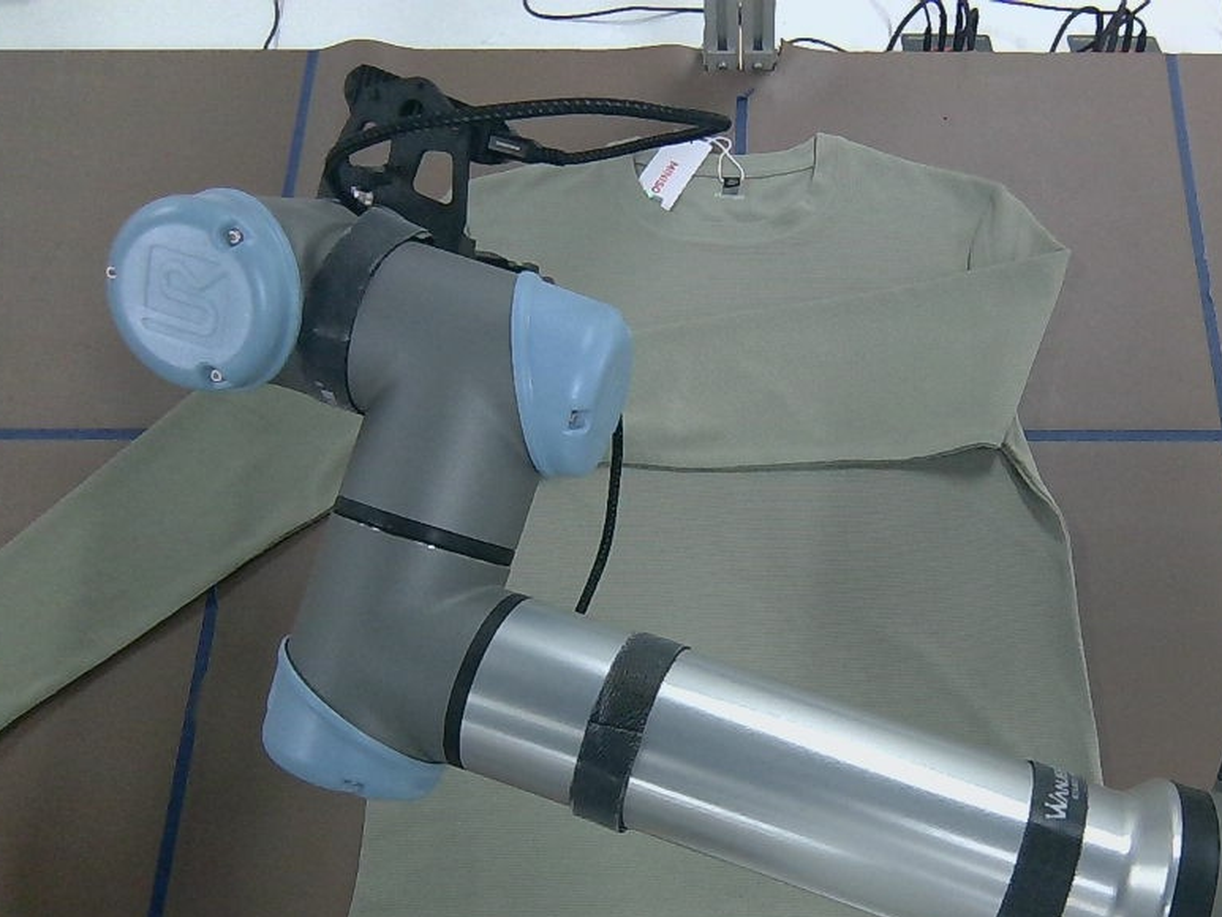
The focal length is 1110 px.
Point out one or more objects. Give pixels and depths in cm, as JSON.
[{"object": "olive green long-sleeve shirt", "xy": [829, 456], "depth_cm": 88.8}, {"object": "aluminium frame post", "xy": [740, 35], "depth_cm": 99.0}]
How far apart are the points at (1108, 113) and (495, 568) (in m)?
0.829
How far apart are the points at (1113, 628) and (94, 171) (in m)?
0.961
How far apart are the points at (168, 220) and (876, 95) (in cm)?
76.1
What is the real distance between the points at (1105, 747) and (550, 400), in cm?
53.8
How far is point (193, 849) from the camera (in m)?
0.779
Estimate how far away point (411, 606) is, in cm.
42.9
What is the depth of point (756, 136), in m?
1.010
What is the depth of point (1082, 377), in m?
0.927
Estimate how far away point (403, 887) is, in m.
0.766
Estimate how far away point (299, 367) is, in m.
0.445
